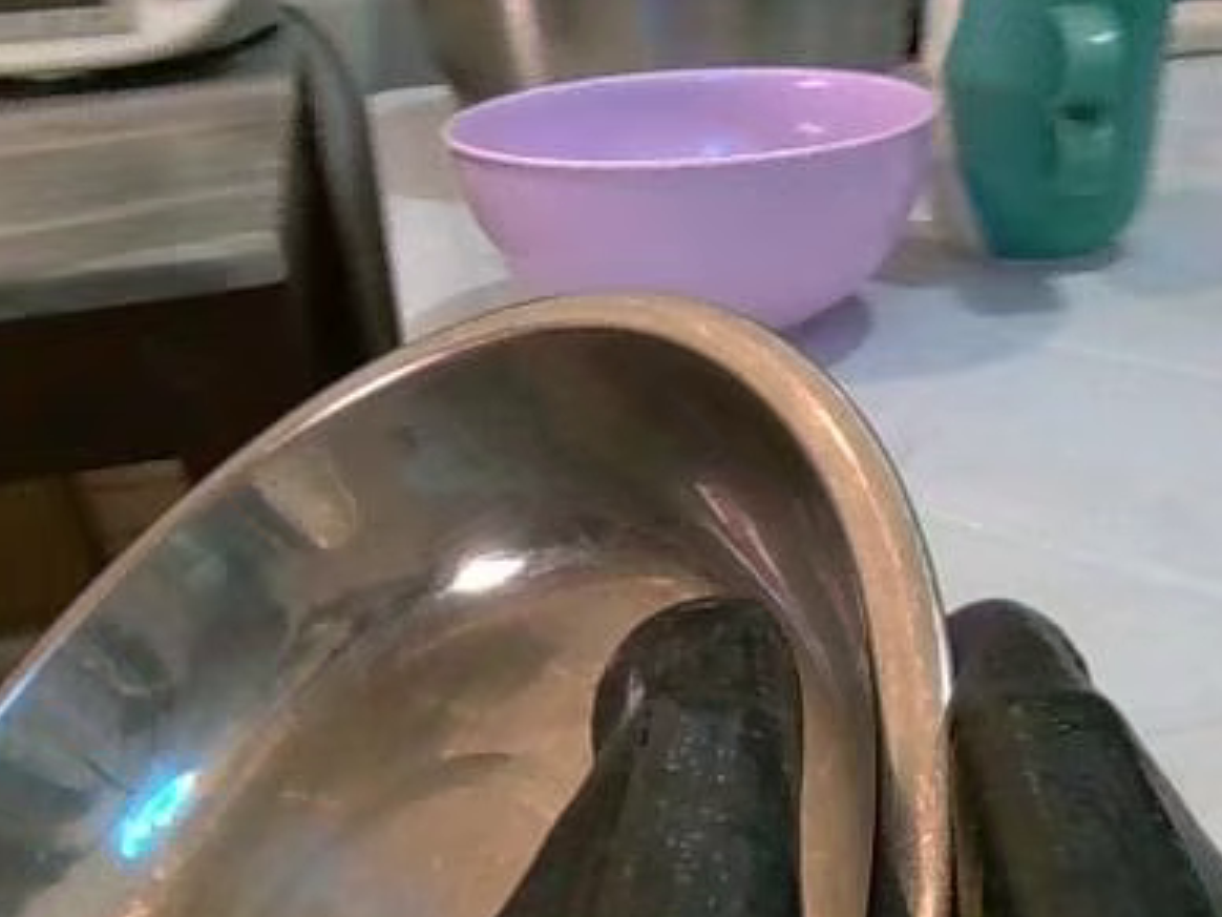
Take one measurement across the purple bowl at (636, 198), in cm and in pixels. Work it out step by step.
Actual size ≈ 12.3 cm
Edges: (467, 198), (914, 198)
Size in pixels = 914 − 467 = 447 px
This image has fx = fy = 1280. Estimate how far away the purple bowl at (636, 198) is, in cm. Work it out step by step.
Distance = focal length × actual size / size in pixels = 1280 × 12.3 / 447 = 35.2 cm
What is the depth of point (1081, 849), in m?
0.066
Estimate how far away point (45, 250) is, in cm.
51.6
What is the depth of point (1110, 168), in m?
0.397
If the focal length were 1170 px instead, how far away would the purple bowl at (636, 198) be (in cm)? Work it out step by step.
Distance = focal length × actual size / size in pixels = 1170 × 12.3 / 447 = 32.2 cm
